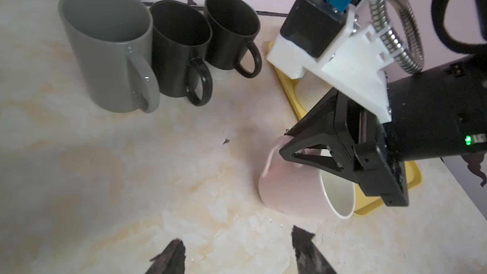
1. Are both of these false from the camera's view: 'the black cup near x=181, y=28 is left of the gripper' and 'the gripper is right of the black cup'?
no
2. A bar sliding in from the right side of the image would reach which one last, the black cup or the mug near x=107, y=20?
the mug
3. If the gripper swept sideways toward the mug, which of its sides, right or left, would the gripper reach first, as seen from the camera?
right
